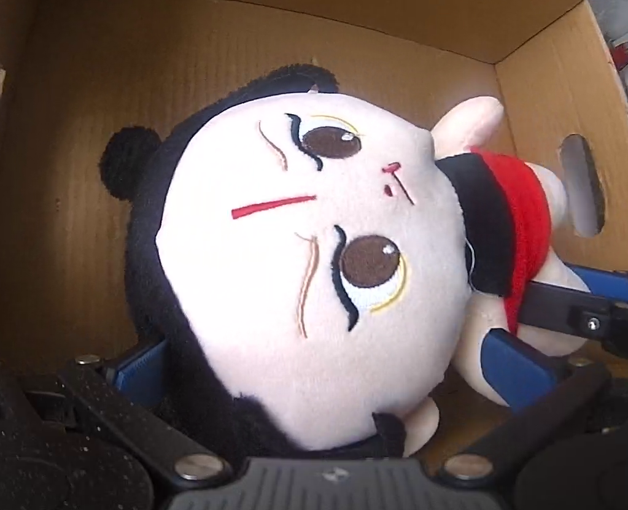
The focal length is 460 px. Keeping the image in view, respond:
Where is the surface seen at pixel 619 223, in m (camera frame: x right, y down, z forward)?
(0.203, -0.018, 0.258)

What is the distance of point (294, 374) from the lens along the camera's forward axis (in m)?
0.142

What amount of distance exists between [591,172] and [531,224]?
0.143 meters

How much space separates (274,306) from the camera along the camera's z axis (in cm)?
14.0

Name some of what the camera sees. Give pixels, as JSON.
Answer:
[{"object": "plush doll", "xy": [331, 275]}]

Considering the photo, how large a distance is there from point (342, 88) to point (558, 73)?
0.173 metres

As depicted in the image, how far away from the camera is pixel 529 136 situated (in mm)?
329

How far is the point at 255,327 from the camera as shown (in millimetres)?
139

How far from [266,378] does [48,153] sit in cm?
16.7

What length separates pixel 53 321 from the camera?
0.198 metres

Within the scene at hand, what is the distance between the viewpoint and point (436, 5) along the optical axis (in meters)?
0.286

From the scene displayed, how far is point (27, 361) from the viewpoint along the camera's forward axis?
7.44 inches

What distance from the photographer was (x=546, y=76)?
0.309 m

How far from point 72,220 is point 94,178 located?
25mm

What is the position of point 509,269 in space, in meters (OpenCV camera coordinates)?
(0.082, 0.007, 0.182)

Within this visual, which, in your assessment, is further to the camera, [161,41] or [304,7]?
[304,7]

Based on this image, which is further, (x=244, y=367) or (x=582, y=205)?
(x=582, y=205)
